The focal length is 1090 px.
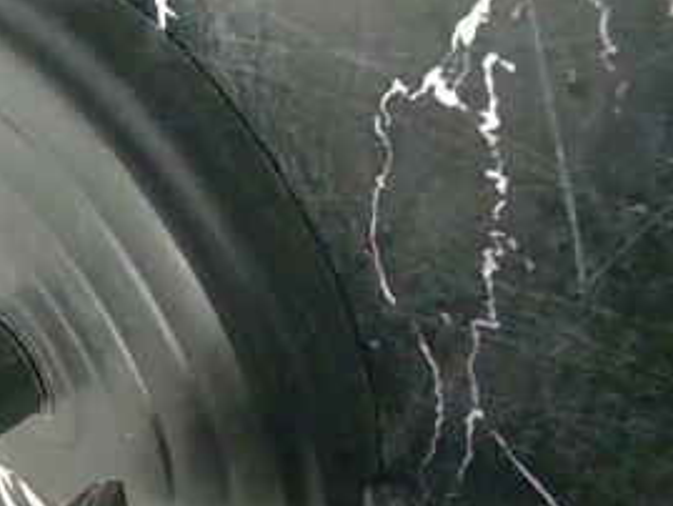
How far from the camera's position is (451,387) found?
0.416ft

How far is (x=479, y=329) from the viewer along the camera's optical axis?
119mm

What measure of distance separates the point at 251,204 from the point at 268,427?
0.093 feet

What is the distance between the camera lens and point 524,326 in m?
0.114

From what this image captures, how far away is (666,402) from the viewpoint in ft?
0.344

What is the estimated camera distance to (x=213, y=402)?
13.8 cm

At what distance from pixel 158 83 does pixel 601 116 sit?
5.7 centimetres

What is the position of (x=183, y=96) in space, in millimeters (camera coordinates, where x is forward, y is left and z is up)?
(131, 18, 18)

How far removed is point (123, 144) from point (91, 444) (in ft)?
0.188

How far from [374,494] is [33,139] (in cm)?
6.4

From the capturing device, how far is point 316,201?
128 millimetres

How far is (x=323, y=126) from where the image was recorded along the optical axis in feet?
0.399

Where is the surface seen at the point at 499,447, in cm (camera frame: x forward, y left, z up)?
(12.6, -1.9, -2.3)

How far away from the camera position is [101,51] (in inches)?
5.23

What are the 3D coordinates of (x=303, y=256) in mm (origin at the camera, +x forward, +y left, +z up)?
(132, 4, -1)

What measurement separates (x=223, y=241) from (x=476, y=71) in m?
0.041

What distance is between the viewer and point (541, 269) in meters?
0.109
